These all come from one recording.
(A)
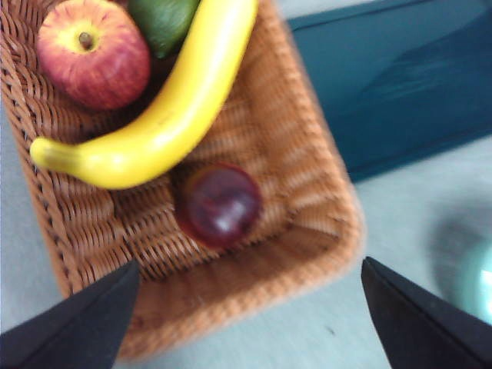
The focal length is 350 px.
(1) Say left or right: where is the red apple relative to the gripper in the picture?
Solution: left
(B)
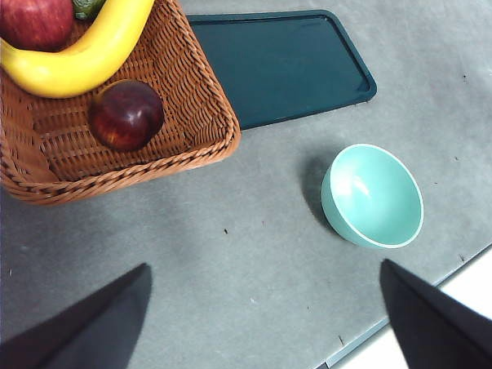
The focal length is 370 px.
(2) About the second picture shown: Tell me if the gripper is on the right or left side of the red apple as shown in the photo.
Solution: right
